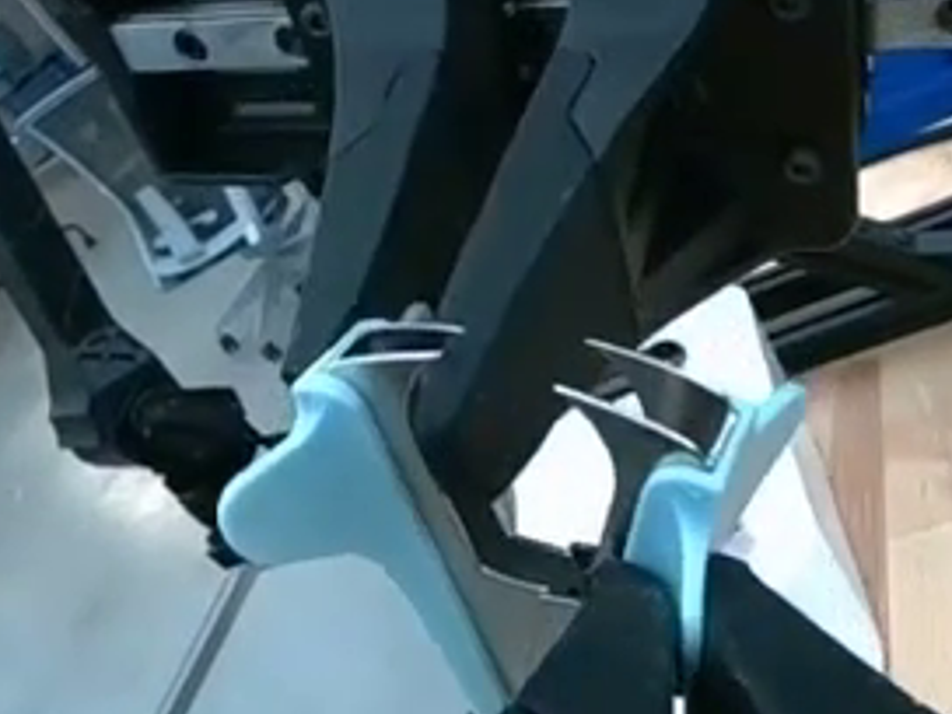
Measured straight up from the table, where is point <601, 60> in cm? 29.8
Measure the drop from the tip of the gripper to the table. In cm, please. 26.5
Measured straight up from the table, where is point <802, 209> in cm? 26.2
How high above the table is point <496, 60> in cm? 29.8
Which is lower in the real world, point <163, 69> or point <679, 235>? point <679, 235>
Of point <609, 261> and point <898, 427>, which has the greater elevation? point <609, 261>
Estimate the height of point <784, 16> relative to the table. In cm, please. 28.8
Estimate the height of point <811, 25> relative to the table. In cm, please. 28.5
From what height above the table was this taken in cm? 33.8
